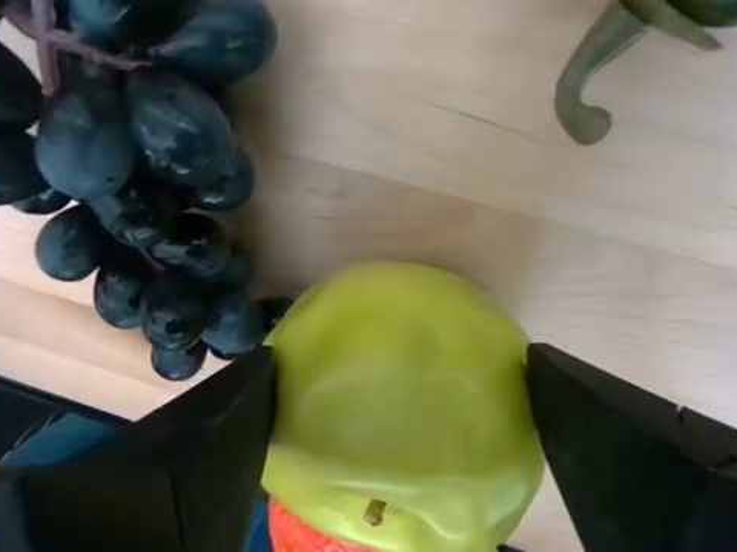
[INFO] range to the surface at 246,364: 0.092m
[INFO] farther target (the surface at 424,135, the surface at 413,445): The surface at 424,135
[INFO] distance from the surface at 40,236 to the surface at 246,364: 0.073m
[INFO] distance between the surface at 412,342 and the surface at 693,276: 0.077m
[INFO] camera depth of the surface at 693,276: 0.125m
